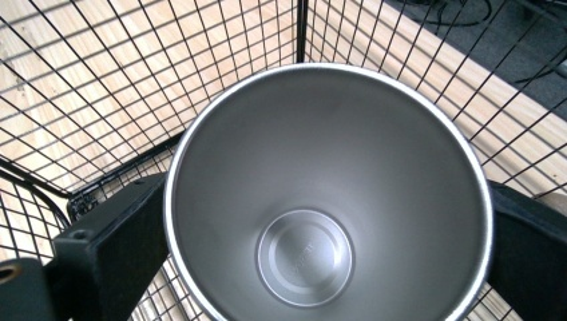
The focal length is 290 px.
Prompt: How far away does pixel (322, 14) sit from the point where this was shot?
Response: ~30.2 cm

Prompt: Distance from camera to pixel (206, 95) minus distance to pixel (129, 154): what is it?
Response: ~3.6 cm

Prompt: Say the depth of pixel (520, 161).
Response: ~21.6 cm

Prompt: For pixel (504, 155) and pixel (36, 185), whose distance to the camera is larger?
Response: pixel (504, 155)

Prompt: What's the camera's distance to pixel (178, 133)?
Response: ~23.2 cm

